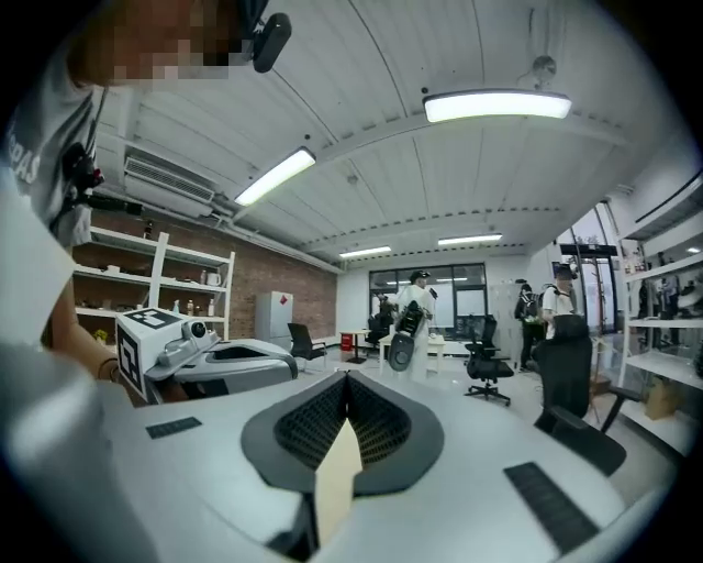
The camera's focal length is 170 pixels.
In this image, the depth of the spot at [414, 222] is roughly 305 cm.
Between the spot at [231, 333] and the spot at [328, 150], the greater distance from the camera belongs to the spot at [231, 333].
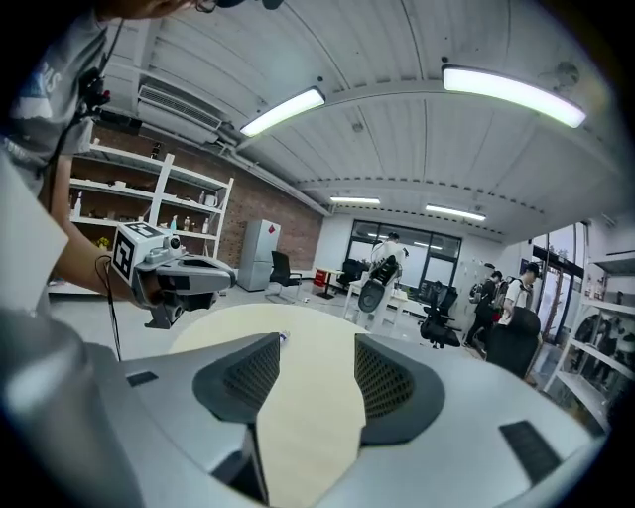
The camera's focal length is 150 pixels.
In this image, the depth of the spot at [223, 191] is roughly 239 cm.
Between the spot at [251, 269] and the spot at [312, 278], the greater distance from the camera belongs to the spot at [312, 278].
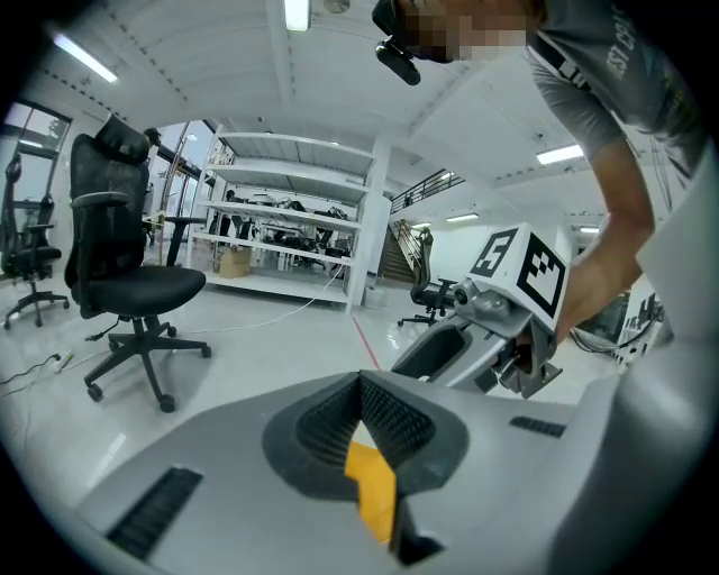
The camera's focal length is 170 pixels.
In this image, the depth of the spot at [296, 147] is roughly 168 cm.
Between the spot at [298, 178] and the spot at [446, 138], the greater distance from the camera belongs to the spot at [446, 138].
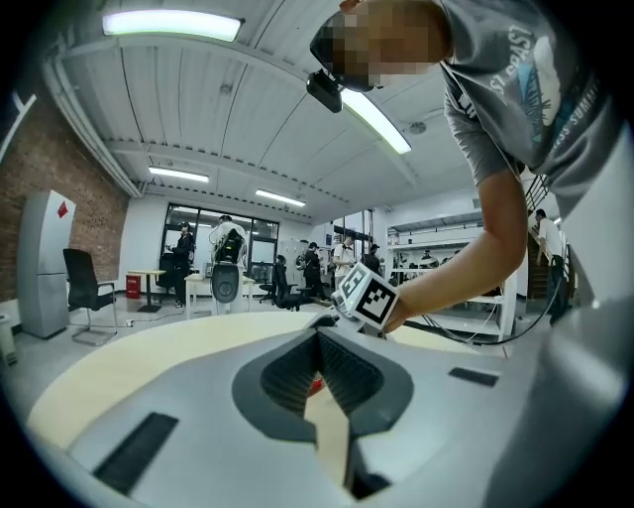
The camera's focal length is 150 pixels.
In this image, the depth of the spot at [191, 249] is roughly 268 cm.
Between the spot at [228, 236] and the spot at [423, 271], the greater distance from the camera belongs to the spot at [423, 271].
